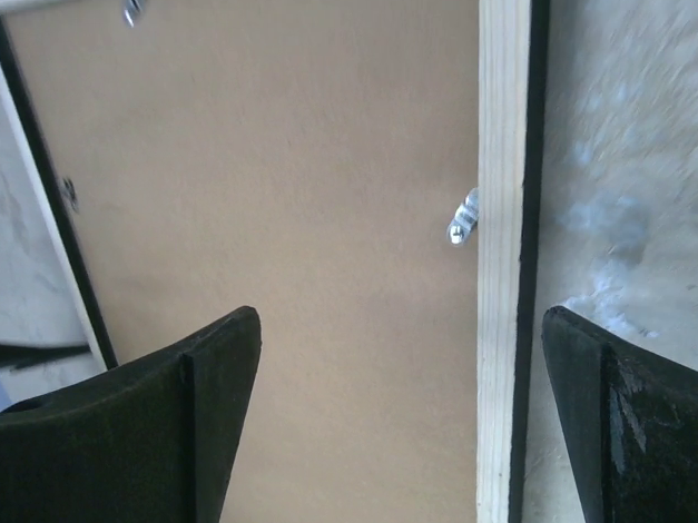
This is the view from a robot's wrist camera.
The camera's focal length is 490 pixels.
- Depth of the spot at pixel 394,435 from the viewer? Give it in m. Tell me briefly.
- 0.252 m.
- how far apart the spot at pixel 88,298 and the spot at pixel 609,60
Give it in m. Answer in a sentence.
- It comes to 0.389 m.
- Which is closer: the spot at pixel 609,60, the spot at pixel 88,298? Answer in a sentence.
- Pretty sure it's the spot at pixel 609,60.
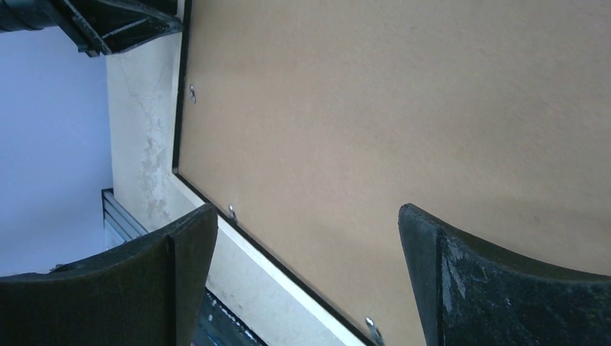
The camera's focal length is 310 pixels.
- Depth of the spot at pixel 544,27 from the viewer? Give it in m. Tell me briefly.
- 0.155 m.
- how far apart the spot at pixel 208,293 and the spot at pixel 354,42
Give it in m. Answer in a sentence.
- It comes to 0.375 m.
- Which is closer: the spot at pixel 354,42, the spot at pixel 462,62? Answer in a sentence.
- Pretty sure it's the spot at pixel 462,62.
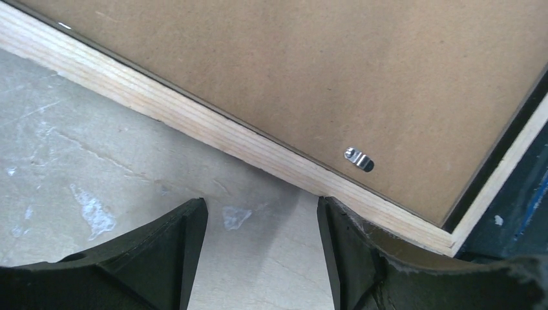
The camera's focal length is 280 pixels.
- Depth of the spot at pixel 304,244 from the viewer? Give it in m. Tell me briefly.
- 0.180 m.
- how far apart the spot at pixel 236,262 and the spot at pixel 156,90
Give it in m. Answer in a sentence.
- It comes to 0.110 m.
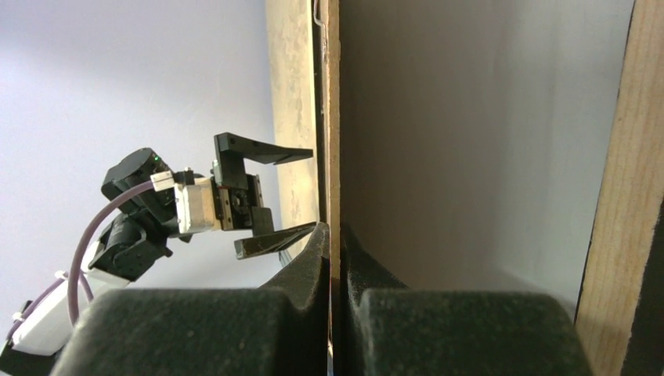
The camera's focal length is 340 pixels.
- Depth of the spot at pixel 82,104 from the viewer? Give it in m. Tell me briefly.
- 0.709 m.
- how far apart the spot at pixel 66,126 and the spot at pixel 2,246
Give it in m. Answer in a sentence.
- It comes to 0.289 m.
